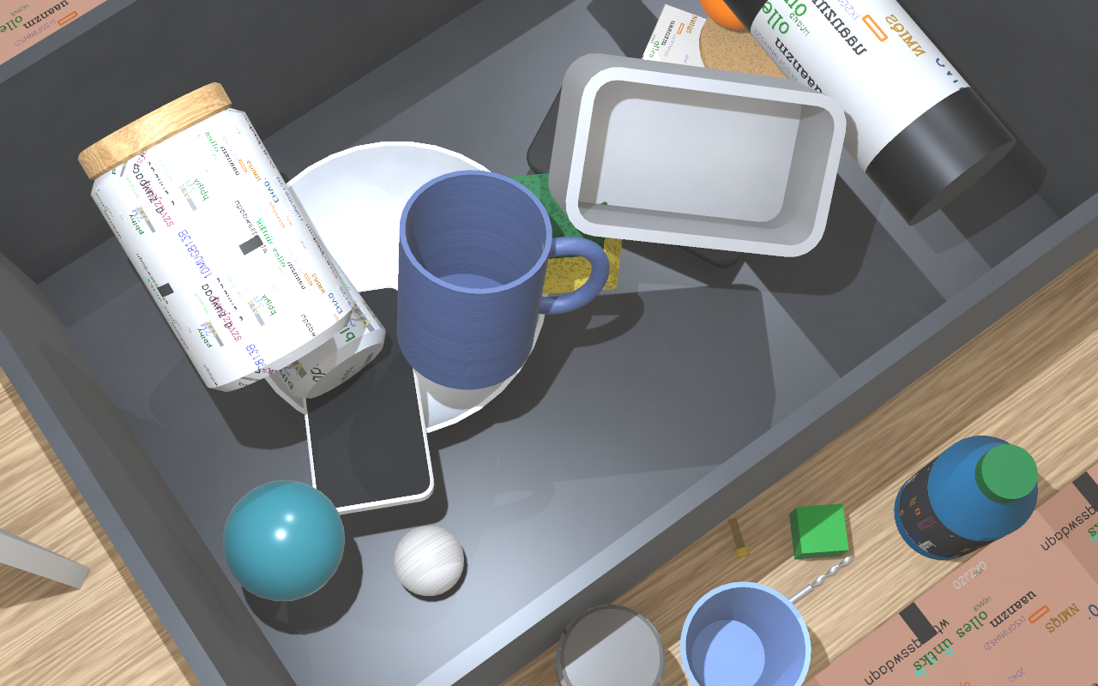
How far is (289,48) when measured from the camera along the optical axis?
0.888 metres

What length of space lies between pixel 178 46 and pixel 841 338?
0.452 meters

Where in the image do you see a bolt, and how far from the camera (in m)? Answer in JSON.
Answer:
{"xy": [738, 539], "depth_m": 0.885}

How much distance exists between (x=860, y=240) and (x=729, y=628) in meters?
0.272

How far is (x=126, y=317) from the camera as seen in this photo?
0.931 metres

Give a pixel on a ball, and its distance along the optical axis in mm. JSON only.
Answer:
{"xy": [429, 560], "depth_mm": 843}

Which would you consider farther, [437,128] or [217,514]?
[437,128]

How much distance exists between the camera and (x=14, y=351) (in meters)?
0.699

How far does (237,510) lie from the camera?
0.768 metres

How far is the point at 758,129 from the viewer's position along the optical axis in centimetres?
81.9

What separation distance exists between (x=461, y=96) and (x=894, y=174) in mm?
318

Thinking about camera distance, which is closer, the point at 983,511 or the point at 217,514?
the point at 983,511

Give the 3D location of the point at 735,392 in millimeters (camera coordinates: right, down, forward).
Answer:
(121, 32, 914)

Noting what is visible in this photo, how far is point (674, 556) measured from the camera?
2.900 ft

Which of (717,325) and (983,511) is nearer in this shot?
(983,511)

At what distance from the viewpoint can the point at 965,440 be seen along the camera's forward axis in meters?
0.804

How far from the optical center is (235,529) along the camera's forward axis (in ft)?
2.495

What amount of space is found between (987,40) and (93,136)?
1.819 ft

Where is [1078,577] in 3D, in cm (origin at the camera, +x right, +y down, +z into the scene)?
(67.6, 30.0, 180.2)
